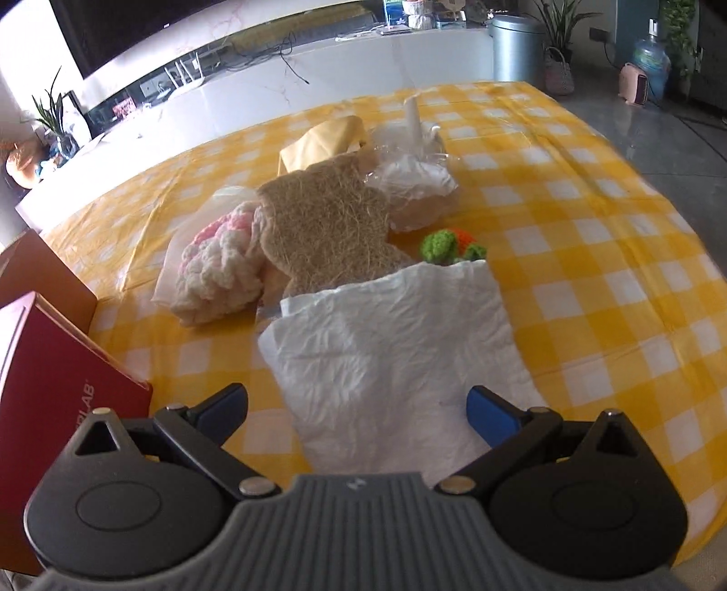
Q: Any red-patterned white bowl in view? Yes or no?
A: no
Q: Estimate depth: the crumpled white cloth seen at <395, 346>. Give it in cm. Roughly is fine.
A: 13 cm
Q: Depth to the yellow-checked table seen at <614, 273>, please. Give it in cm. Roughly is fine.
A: 19 cm
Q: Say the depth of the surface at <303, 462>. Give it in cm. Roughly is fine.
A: 17 cm
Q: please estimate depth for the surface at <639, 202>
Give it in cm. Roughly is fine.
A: 22 cm
